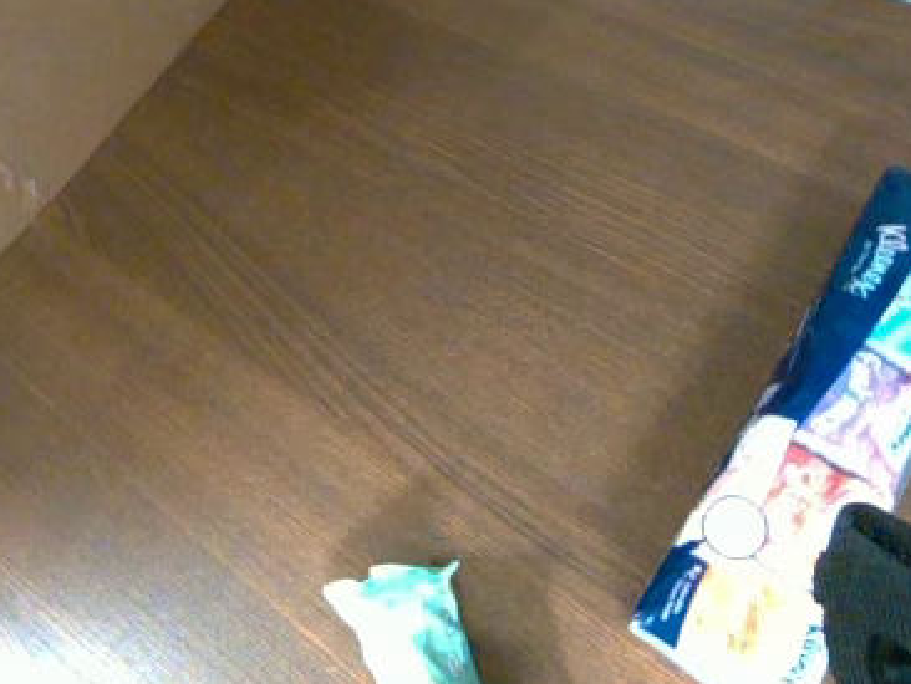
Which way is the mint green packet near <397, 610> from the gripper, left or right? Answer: left
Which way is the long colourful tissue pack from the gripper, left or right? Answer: right
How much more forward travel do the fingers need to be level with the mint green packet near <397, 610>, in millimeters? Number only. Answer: 196
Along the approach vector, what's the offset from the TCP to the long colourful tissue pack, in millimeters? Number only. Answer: 214
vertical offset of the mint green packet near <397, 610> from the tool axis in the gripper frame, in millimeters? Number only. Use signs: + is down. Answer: 236
